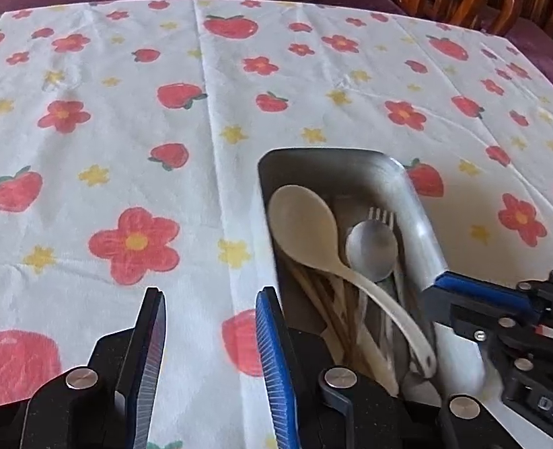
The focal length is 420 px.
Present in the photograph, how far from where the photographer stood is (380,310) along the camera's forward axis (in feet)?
0.95

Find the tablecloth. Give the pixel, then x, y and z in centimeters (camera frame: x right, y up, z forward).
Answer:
(105, 144), at (-15.9, 7.5, 35.8)

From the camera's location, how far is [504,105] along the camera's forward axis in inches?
21.43

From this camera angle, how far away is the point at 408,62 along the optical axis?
0.56m

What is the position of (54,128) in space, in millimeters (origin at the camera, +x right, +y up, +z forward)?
(-218, 94, 359)

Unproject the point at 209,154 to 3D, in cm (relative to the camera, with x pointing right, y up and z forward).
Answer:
(-6.1, 6.4, 37.1)

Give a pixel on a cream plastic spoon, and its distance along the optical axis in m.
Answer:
(302, 221), 0.291 m

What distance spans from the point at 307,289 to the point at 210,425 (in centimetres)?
11.3

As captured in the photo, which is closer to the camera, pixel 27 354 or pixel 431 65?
pixel 27 354

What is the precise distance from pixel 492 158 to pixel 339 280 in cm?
29.2

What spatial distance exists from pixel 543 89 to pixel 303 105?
20.82 inches

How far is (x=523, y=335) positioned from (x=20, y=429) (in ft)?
0.57

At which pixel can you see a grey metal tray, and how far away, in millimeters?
[401,208], 326 millimeters

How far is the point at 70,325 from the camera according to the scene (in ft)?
0.81

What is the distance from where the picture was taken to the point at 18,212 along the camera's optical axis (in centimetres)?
29.4

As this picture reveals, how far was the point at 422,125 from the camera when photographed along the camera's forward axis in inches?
18.12

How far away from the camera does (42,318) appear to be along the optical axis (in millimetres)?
246

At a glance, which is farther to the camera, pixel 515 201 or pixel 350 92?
pixel 350 92

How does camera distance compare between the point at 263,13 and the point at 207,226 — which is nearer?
the point at 207,226

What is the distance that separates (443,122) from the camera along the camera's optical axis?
47.4cm
